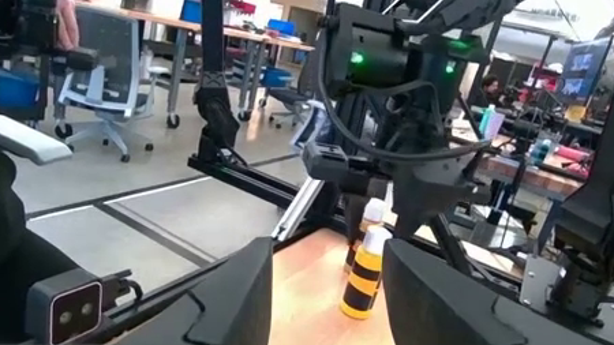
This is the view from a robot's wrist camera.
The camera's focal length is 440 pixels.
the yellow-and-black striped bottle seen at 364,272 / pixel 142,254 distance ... 179.1 centimeters
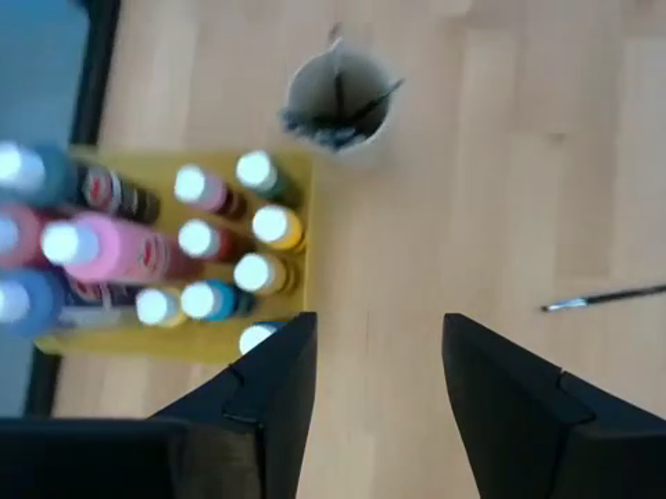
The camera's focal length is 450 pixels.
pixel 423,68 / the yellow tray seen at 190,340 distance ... 35.5 centimeters
